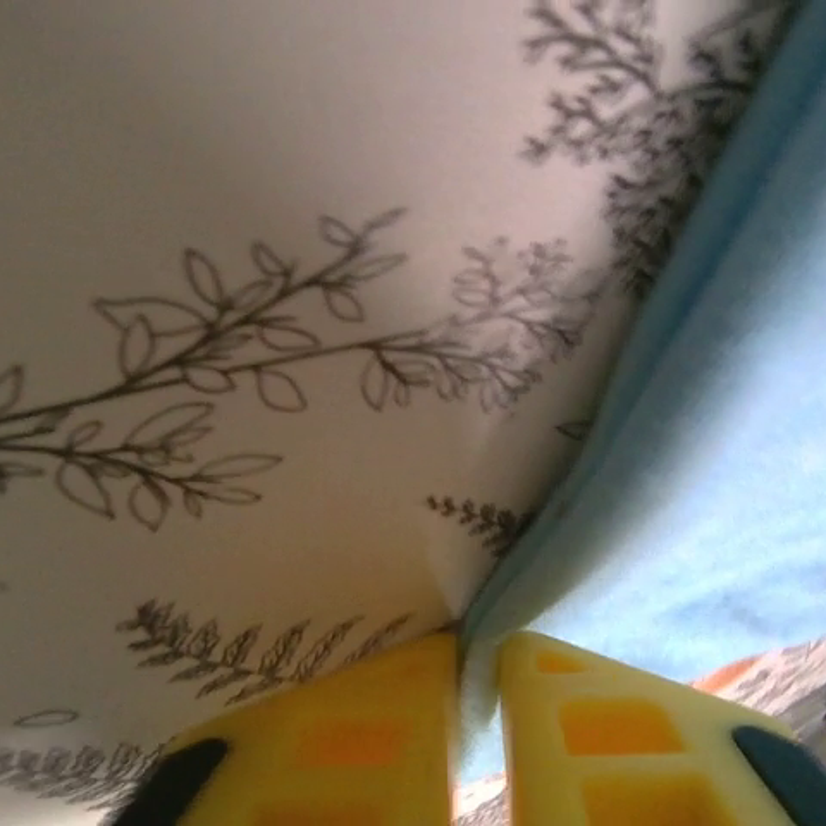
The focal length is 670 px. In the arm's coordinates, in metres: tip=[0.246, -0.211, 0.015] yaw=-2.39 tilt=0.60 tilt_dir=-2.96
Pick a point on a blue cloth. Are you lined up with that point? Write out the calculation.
Blue cloth: at (795, 456)
Going straight down, the gripper lands at: (479, 659)
Offset right in the image ≈ 0.048 m
Offset up in the image ≈ 0.021 m
Image right, in the arm's axes = (cos(yaw), sin(yaw)) = (cos(-2.39), sin(-2.39)) = (-0.731, -0.683)
Image up, in the arm's axes = (-sin(yaw), cos(yaw)) = (0.683, -0.731)
Move = offset right · image right + offset up · image up = 0.048 · (-0.731, -0.683) + 0.021 · (0.683, -0.731) = (-0.021, -0.048) m
Goal = tip + move = (0.246, -0.211) + (-0.021, -0.048) = (0.225, -0.259) m
Distance to move = √((-0.021)² + (-0.048)²) = 0.052 m
Lined up (within 0.02 m)? 0.052 ≥ 0.02, so no
